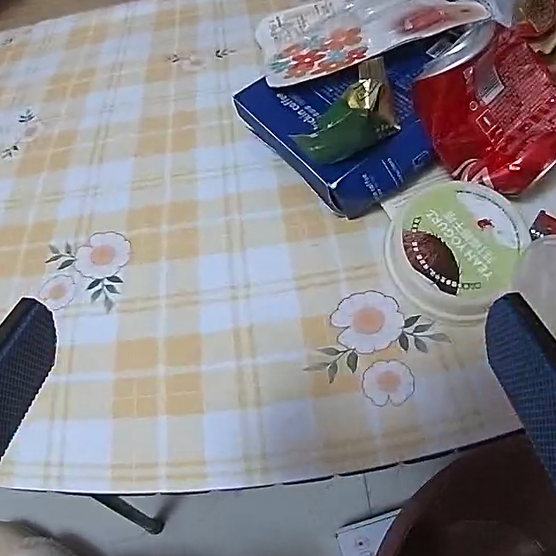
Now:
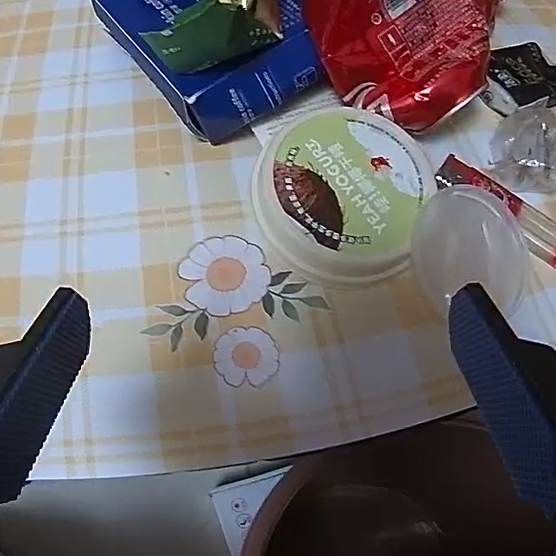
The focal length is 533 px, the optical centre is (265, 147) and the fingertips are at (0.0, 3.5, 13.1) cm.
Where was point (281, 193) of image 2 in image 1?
[409, 254]
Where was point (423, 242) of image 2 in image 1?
[522, 284]
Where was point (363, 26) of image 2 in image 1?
[464, 113]
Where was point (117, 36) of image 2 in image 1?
[264, 136]
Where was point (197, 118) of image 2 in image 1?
[338, 200]
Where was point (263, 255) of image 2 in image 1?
[397, 304]
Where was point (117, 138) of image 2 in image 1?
[269, 218]
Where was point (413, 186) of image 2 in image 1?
[511, 239]
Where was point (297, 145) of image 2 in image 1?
[419, 215]
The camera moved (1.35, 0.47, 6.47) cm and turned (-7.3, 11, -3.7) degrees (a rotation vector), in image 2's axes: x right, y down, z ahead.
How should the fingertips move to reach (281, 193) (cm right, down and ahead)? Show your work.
Match in image 1: (409, 254)
Lens distortion: too large to triangulate
Depth ≈ 22.5 cm
Right of the camera = (x - centre x) × depth / focal length = (281 - 265) × 22.5 / 533 = 0.7 cm
Down from the camera = (y - centre y) × depth / focal length = (193 - 147) × 22.5 / 533 = 1.9 cm
From the fingertips = (right, down, depth) - fingertips = (0.7, 1.9, 22.5) - (0.0, 3.5, 13.1) = (0.7, -1.6, 9.4) cm
Between the fingers? no
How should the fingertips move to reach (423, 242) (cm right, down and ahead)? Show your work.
Match in image 1: (522, 284)
Lens distortion: too large to triangulate
Depth ≈ 21.8 cm
Right of the camera ≈ 6.7 cm
Down from the camera ≈ 4.1 cm
From the fingertips = (right, down, depth) - fingertips = (6.7, 4.1, 21.8) - (0.0, 3.5, 13.1) = (6.7, 0.6, 8.7) cm
Between the fingers? no
